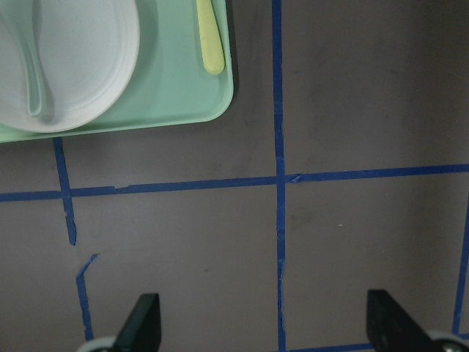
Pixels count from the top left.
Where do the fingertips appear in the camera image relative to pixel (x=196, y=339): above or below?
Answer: above
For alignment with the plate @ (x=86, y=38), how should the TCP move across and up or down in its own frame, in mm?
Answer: 165 mm to the left and 178 mm up
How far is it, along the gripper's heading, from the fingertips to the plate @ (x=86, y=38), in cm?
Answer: 20.1 cm
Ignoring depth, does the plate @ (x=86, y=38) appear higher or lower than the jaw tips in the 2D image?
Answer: higher
